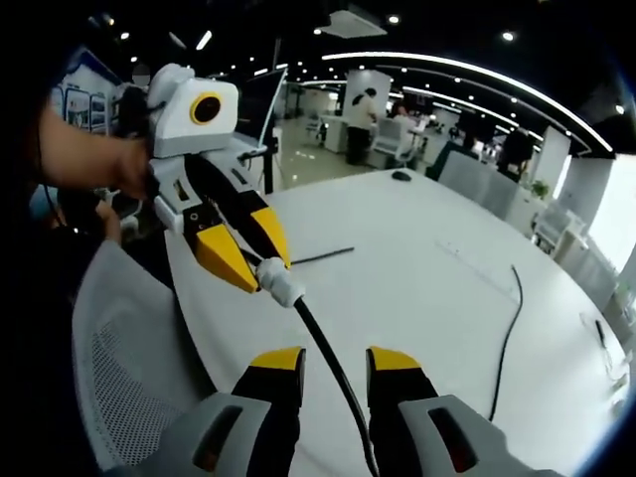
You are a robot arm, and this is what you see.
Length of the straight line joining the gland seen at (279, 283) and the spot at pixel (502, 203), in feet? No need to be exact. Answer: ~4 feet
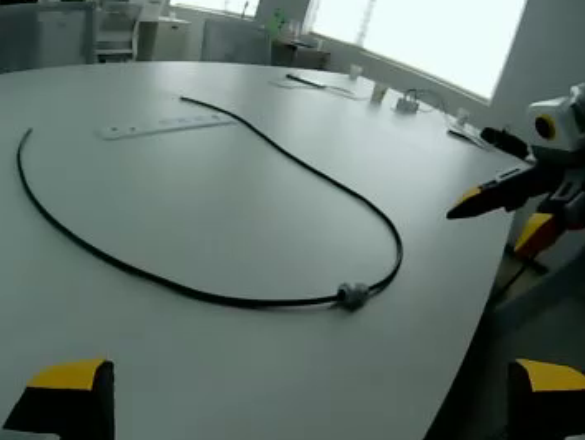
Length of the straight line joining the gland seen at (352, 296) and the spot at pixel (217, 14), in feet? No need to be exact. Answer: ~14 feet
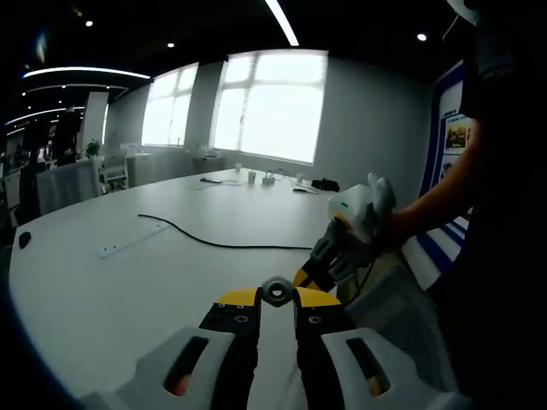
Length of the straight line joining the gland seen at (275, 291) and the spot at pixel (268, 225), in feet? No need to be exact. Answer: ~2 feet
